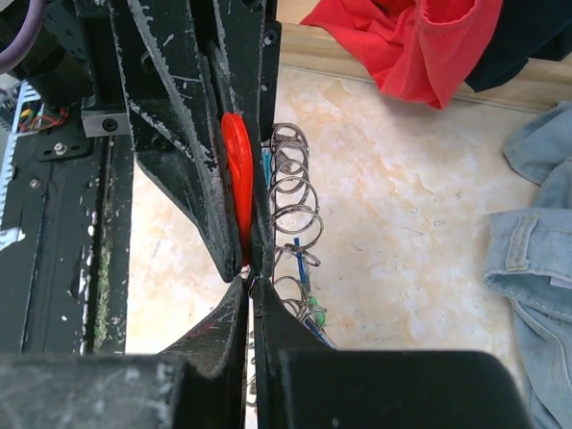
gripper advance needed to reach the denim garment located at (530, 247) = 0.088 metres
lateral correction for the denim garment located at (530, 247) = Right
